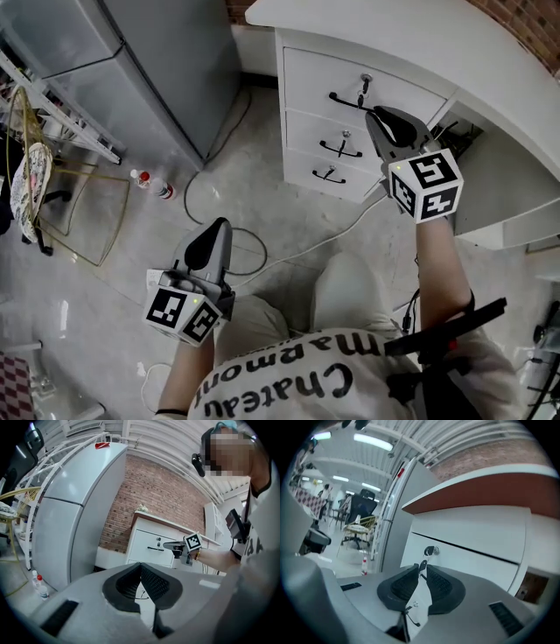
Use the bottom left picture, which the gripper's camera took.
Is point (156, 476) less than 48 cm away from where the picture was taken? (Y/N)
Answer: N.
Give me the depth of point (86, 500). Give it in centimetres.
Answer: 33 cm.
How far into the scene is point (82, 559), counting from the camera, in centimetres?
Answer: 41 cm.
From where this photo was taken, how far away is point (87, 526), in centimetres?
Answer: 42 cm.
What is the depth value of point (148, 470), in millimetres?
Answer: 1131 mm.
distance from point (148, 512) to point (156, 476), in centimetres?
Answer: 89 cm.
